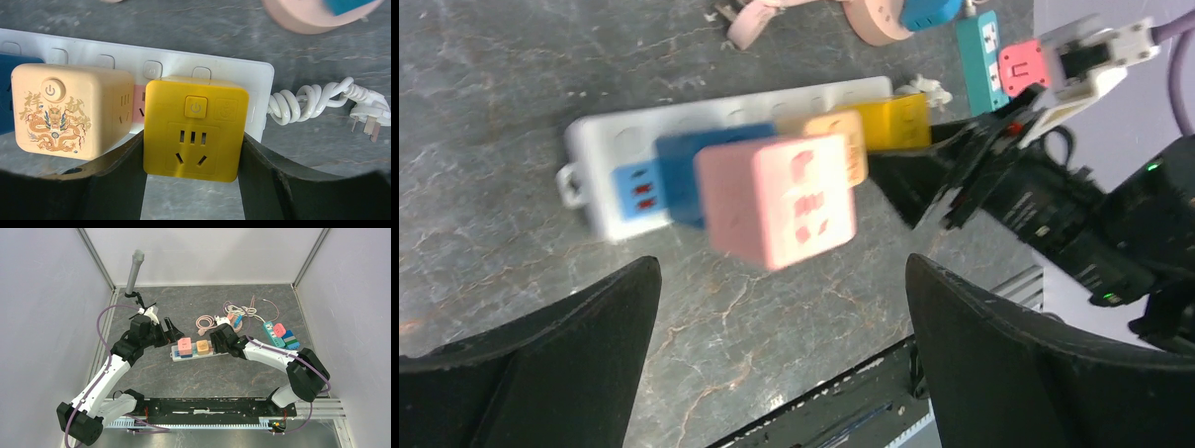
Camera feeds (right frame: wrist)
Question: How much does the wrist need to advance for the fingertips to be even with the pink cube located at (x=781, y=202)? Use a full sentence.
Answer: The forward distance from the fingertips along the tool axis to the pink cube located at (x=781, y=202) is 1.9 in.

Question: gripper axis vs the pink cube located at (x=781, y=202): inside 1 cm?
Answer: no

